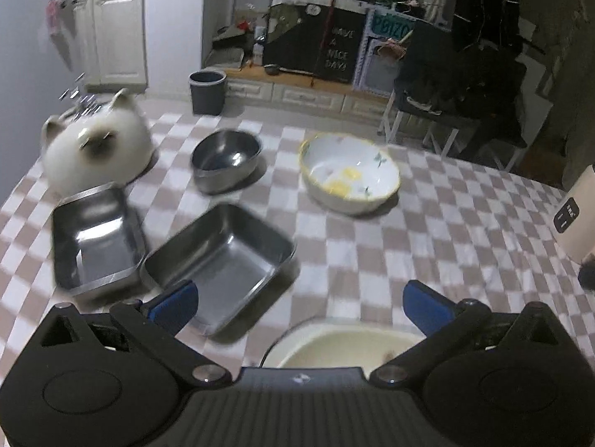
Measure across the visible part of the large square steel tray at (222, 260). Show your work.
True size ≈ 9.8 cm
Opposite edges: (184, 227), (254, 297)
Size in the image = √((254 − 184)² + (297 − 227)²) = 99 px
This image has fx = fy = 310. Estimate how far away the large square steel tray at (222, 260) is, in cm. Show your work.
Depth = focal length × true size / size in the image = 310 × 9.8 / 99 = 30.7 cm
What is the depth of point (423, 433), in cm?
4.1
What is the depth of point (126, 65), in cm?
177.8
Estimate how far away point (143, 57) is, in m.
1.746
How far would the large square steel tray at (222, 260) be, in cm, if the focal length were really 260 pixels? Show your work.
Depth = focal length × true size / size in the image = 260 × 9.8 / 99 = 25.7 cm
